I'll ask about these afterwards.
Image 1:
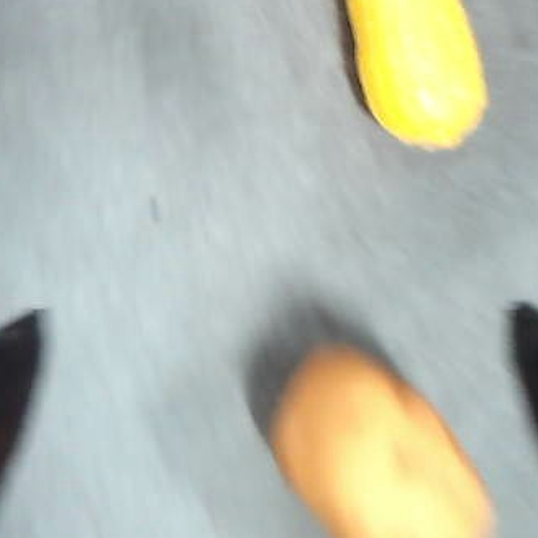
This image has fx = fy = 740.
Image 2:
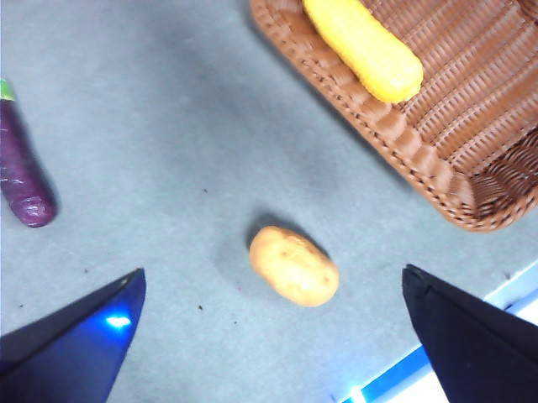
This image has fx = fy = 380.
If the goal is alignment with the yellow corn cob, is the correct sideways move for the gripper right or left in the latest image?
Right
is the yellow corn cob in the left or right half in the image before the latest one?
Right
